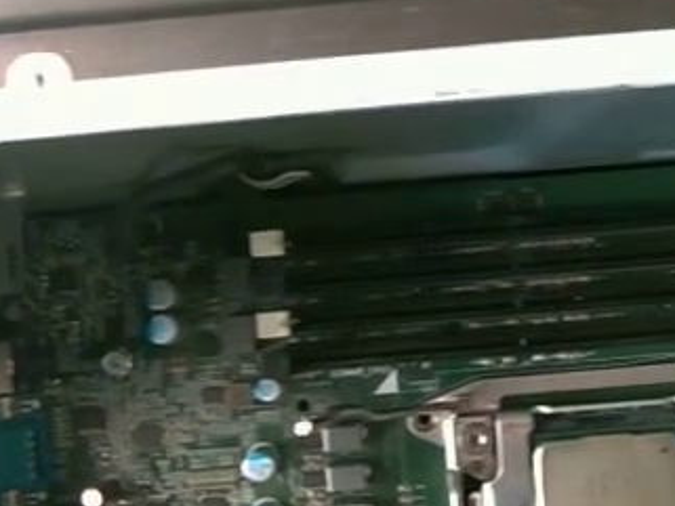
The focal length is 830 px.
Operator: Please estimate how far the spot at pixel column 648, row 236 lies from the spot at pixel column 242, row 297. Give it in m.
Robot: 0.110 m
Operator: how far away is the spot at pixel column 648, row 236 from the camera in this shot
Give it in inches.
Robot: It's about 8.5 in away.
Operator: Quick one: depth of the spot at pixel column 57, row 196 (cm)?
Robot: I'd estimate 20.9 cm.
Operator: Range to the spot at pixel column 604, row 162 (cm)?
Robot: I'd estimate 20.9 cm.
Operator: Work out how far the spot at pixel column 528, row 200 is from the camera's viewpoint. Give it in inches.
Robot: Depth: 8.7 in.
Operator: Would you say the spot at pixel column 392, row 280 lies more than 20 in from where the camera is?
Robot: no
